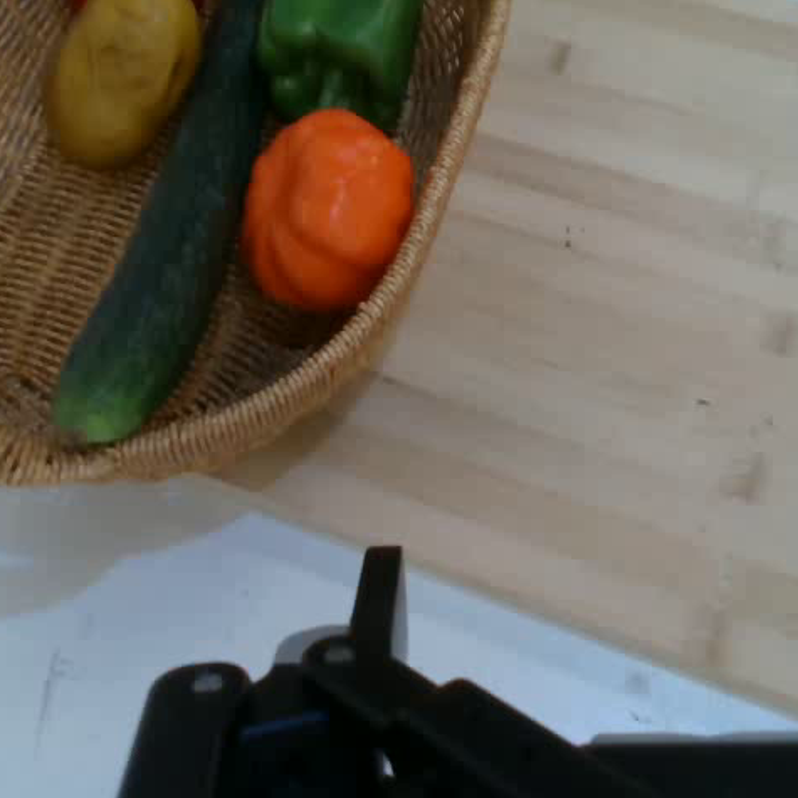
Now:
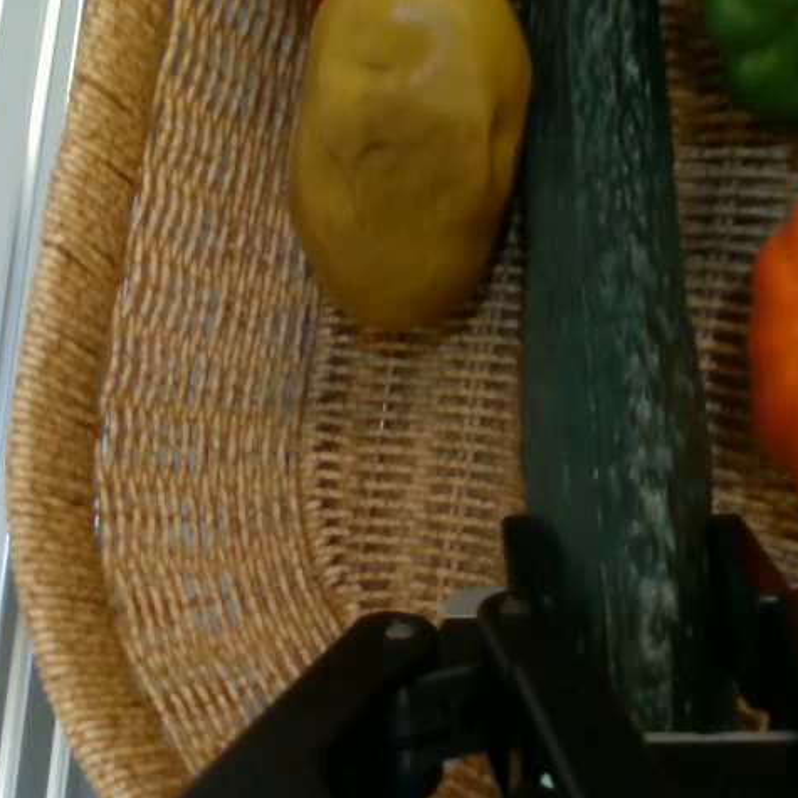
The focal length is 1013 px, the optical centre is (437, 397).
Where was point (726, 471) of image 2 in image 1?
[230, 286]
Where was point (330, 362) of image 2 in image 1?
[20, 191]
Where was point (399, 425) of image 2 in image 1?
[48, 234]
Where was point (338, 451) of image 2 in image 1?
[5, 242]
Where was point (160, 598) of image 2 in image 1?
out of view
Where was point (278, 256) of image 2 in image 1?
[2, 129]
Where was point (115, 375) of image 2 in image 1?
out of view
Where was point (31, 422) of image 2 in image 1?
out of view
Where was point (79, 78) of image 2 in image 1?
out of view
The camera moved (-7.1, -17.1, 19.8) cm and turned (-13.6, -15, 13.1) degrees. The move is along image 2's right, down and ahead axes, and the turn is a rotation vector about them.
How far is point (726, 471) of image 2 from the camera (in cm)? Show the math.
In image 1: (230, 286)
Lens distortion: small
With the camera's turn undone = (230, 286) rotated by (13.6, 15, -13.1) degrees = (445, 59)
Shift in y = 59 − 471 = -412 px
Pixels from centre = 59 − 397 = -338 px
Depth = (focal length × move down − pixels from centre × move ahead) / shift = (1013 × (-17.1) − (-338) × 19.8) / (-412) = (-17322.3 − (-6692.4)) / (-412) = -10629.9 / (-412) = 25.8 cm
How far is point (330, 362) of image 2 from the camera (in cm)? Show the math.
In image 1: (20, 191)
Lens distortion: small
With the camera's turn undone = (20, 191) rotated by (13.6, 15, -13.1) degrees = (226, 23)
Shift in y = 23 − 362 = -339 px
Pixels from centre = 23 − 397 = -374 px
Depth = (focal length × move down − pixels from centre × move ahead) / shift = (1013 × (-17.1) − (-374) × 19.8) / (-339) = (-17322.3 − (-7405.2)) / (-339) = -9917.1 / (-339) = 29.3 cm
